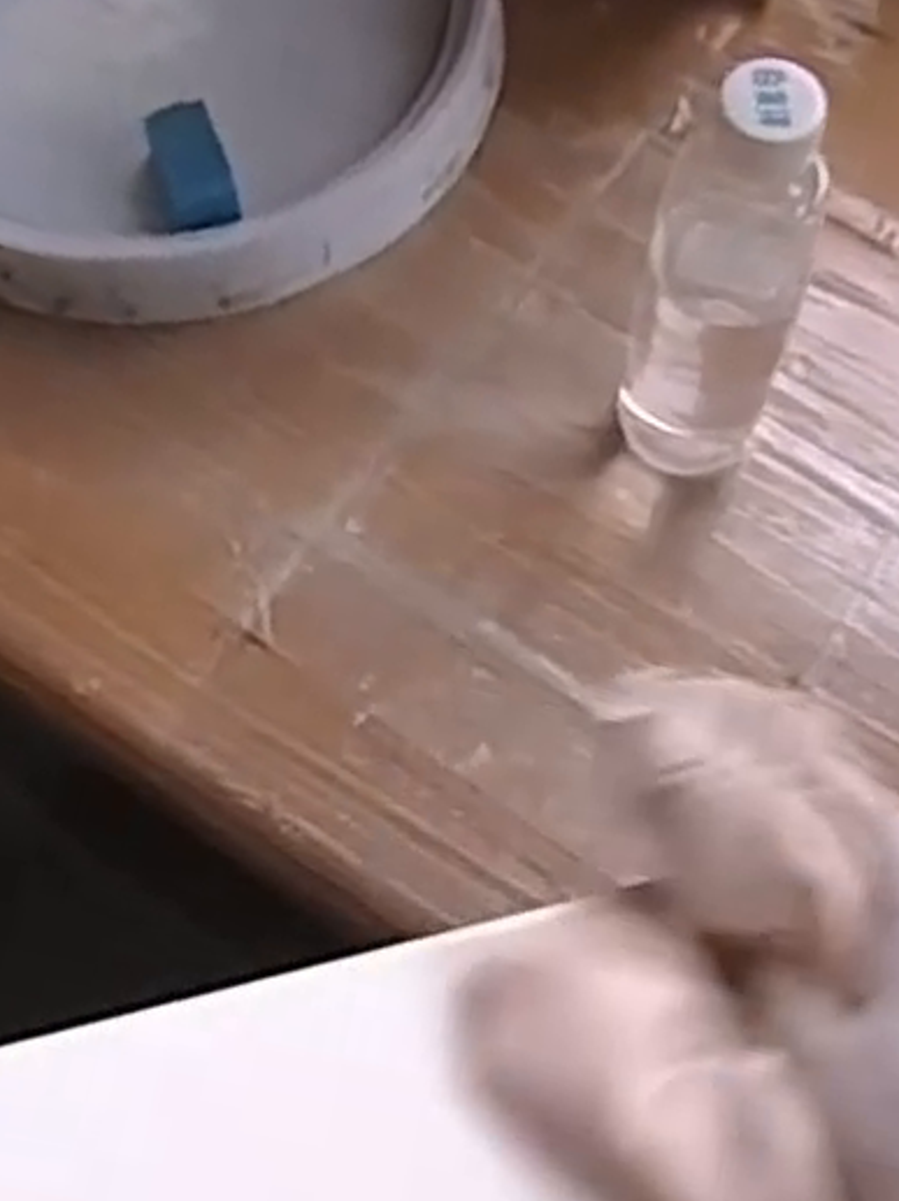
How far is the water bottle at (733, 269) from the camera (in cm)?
55.1
